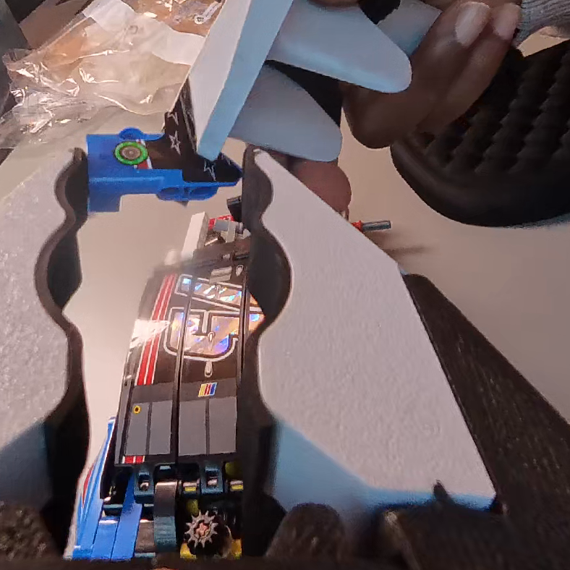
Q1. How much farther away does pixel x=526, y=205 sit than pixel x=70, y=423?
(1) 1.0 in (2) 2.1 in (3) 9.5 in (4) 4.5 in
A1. 3

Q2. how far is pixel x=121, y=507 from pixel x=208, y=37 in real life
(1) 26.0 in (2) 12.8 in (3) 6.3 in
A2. 3

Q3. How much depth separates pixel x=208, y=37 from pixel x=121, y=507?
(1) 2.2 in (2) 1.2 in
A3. 1

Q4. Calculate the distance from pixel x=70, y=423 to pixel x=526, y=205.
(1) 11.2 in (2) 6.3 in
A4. 1

